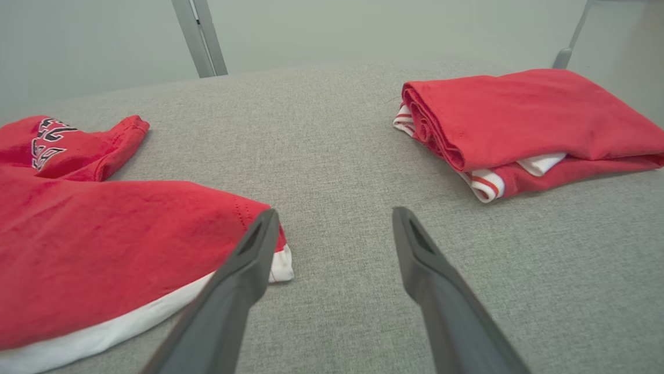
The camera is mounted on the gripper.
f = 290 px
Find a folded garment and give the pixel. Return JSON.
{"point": [527, 114]}
